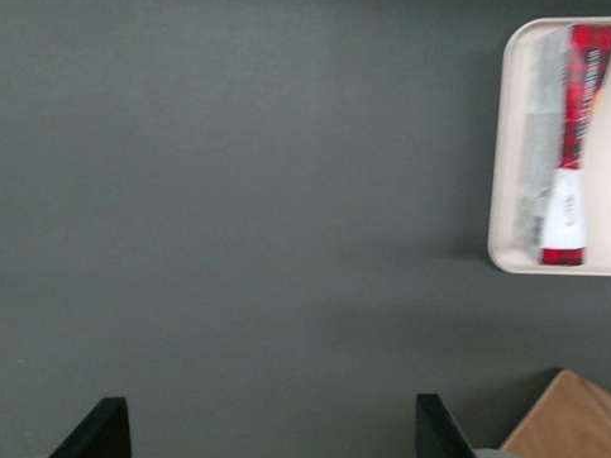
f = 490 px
[INFO] the box located at (x=566, y=137) camera range (cm): 43.1
[INFO] farther from viewpoint point (x=110, y=203) vs point (x=462, y=5): point (x=110, y=203)
[INFO] Euclidean distance point (x=304, y=223) to point (x=110, y=85) (cm): 27.1
